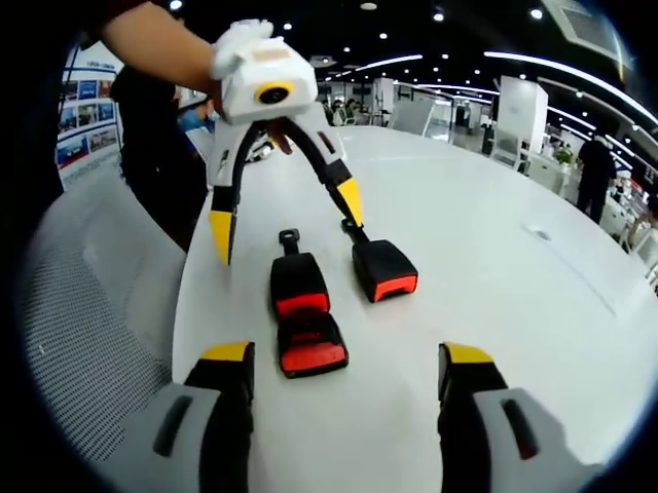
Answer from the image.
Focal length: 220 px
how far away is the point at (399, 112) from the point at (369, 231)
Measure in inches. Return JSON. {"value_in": 65.7}
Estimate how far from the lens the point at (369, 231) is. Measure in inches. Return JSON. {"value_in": 12.0}
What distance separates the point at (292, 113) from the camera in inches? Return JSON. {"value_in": 6.5}
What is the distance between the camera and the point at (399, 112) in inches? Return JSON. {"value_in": 57.7}
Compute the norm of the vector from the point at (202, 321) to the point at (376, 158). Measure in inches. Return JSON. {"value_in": 24.9}
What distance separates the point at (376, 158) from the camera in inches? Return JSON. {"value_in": 24.8}
